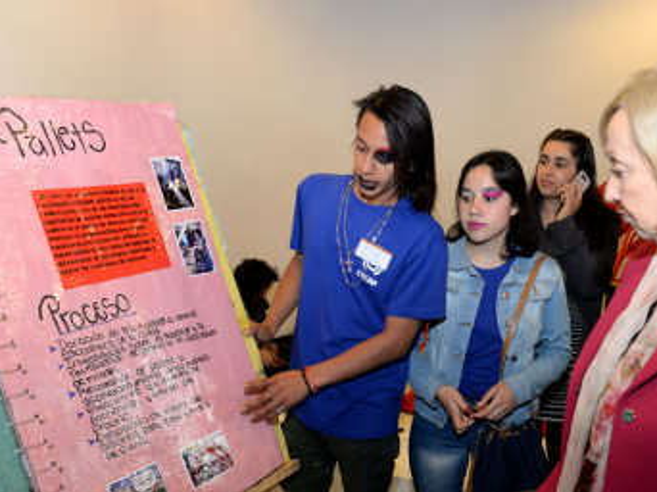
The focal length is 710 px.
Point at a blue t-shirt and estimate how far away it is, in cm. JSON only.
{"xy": [360, 302], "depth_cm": 188.2}
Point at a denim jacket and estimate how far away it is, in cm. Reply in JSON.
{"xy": [527, 343], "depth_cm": 200.5}
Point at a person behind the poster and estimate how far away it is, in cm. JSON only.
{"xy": [573, 248], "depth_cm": 236.4}
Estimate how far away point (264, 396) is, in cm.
165.8
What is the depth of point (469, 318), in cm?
200.4
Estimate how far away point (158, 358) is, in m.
1.46
